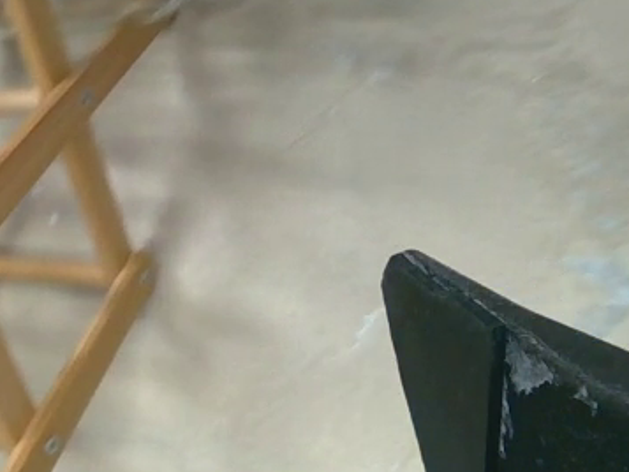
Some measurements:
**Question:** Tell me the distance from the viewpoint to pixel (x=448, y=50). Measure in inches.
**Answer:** Its depth is about 14.7 in.

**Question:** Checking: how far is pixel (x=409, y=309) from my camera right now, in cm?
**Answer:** 14.3 cm or so.

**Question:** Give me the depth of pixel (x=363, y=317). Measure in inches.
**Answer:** Approximately 14.6 in.

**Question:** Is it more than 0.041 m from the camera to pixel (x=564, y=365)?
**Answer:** Yes.

